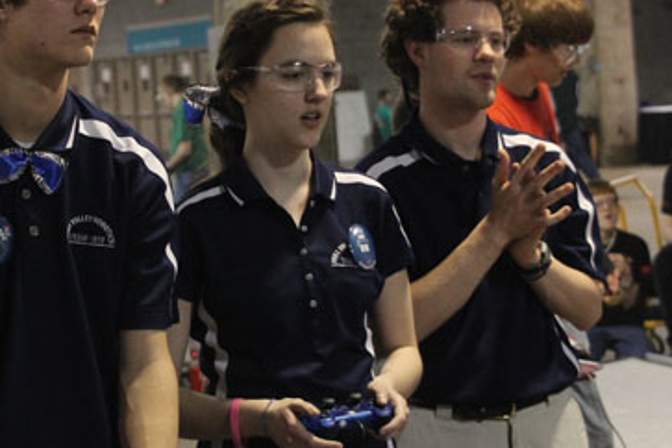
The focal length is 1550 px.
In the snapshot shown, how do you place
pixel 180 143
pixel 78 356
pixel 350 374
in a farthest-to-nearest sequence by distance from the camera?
pixel 180 143
pixel 350 374
pixel 78 356

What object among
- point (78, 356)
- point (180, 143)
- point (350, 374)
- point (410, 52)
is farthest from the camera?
point (180, 143)

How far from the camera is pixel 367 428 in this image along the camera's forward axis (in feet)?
8.16

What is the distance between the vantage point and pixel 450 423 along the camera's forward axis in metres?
3.02

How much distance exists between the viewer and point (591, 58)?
21249 mm

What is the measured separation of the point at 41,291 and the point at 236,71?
69 centimetres

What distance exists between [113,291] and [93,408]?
0.55 feet

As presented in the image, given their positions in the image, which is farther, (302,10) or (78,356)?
(302,10)

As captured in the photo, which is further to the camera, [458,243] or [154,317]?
[458,243]

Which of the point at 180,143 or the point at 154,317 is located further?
the point at 180,143

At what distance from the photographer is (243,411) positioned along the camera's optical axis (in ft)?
8.16

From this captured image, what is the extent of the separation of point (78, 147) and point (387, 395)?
665 mm

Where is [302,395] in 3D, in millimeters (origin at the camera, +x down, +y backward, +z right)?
(283, -2552, -55)

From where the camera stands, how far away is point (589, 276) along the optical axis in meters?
3.07

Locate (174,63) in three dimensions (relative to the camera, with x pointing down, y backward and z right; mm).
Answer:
(-2839, -27477, -2856)

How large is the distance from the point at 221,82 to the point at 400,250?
1.43ft

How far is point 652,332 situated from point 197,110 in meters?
6.13

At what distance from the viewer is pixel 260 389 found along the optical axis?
256cm

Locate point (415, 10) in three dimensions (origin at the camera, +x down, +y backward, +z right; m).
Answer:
(-0.41, -3.00, 0.15)

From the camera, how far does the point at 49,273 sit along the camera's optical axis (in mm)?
2139

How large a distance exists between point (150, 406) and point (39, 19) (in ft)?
1.86

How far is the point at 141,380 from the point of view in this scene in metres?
2.22

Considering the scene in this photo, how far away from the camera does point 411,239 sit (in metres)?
2.98
